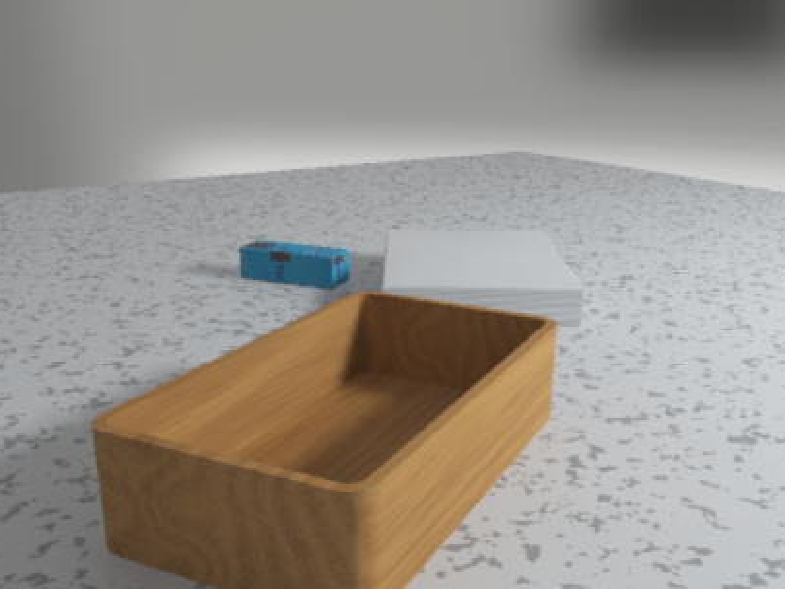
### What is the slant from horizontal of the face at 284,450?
0°

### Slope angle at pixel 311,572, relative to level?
90°

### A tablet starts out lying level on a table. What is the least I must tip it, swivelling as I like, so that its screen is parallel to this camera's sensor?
74°

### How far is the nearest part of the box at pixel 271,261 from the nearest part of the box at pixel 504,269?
0.8 in

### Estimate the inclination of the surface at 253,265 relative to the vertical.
0°

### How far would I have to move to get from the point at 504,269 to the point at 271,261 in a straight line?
5.4 in

